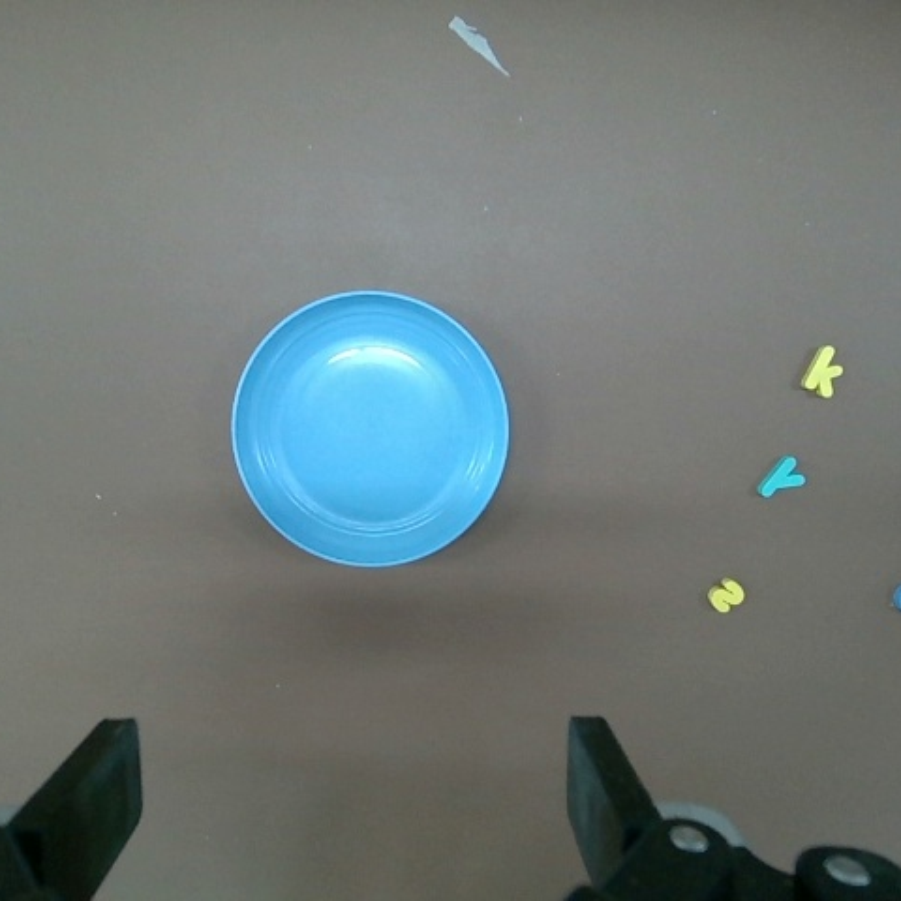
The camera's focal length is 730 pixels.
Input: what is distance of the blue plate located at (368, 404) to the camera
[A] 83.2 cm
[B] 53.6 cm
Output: B
